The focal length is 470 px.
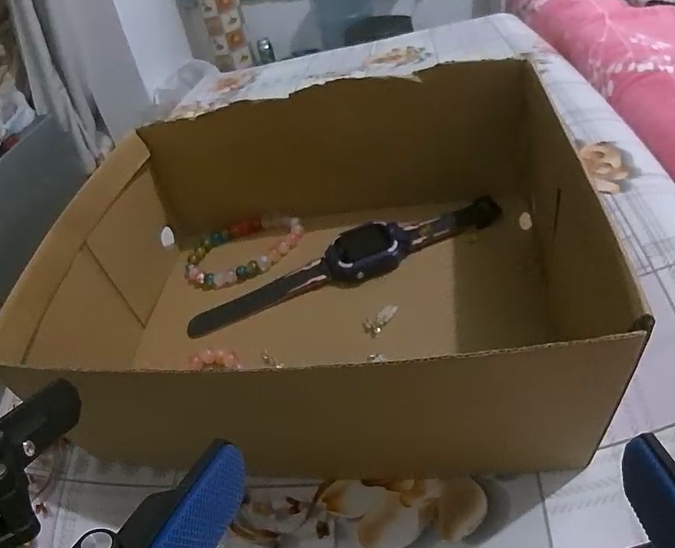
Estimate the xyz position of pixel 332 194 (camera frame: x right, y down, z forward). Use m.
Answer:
(-0.005, -0.059, 0.351)

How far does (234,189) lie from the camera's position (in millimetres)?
360

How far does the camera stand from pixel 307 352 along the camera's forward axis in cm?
27.7

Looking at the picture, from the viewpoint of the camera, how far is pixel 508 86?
0.269m

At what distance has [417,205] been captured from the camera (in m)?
0.344

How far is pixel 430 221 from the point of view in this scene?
32.0 cm

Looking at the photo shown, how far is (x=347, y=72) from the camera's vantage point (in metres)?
0.611

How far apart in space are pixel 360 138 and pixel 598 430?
238 mm

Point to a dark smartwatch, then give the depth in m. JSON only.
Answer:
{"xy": [344, 264], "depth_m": 0.299}

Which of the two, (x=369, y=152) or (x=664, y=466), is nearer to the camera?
(x=664, y=466)

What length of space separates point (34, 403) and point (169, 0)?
2.219 meters

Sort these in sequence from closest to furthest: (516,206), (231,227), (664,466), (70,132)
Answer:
(664,466) → (516,206) → (231,227) → (70,132)

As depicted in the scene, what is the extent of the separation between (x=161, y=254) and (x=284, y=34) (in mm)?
1995

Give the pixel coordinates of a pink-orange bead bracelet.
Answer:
(214, 357)

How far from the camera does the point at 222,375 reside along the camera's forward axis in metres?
0.145

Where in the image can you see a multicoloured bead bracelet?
(238, 254)

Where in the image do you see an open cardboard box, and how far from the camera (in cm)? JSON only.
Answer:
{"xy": [344, 409], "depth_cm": 15.3}

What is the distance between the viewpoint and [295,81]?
0.634 m

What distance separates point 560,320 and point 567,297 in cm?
2.4

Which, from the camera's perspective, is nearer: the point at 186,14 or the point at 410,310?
the point at 410,310

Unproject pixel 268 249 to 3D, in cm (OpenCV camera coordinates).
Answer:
(-5.0, -1.8, 34.2)
